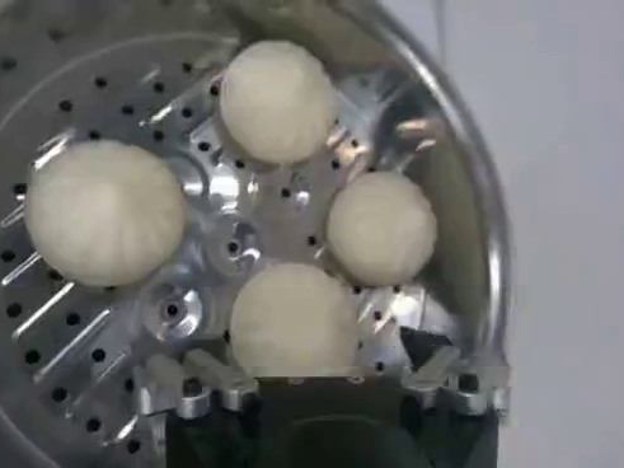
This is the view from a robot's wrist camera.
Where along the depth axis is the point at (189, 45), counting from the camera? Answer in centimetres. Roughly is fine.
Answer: 26
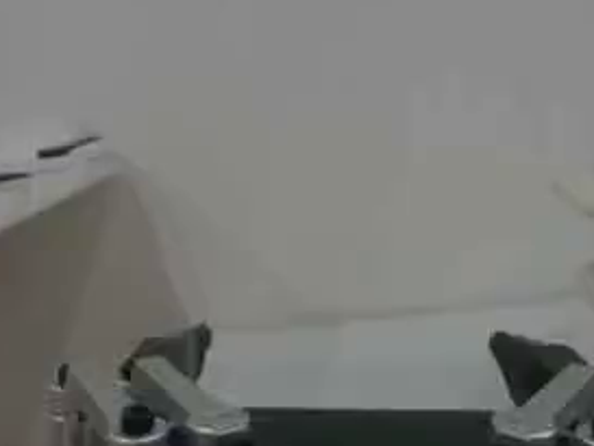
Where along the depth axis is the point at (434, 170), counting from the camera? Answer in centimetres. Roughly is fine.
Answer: 73
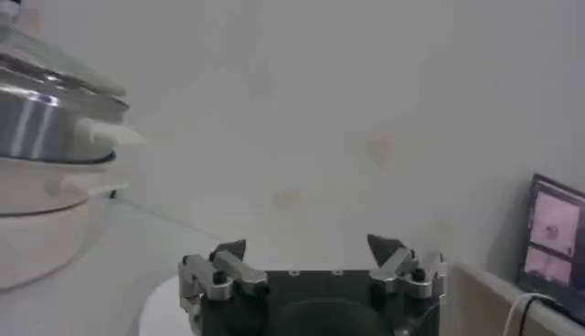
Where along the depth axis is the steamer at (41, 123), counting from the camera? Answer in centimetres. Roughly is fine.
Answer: 28
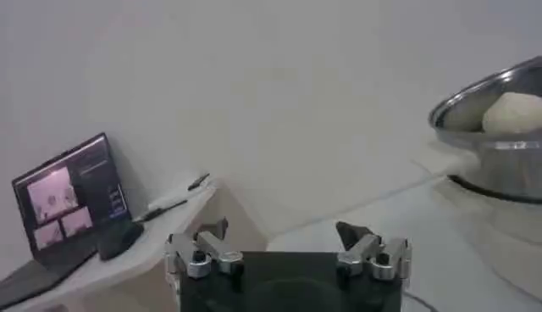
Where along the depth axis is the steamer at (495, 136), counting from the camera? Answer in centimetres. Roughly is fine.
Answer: 26
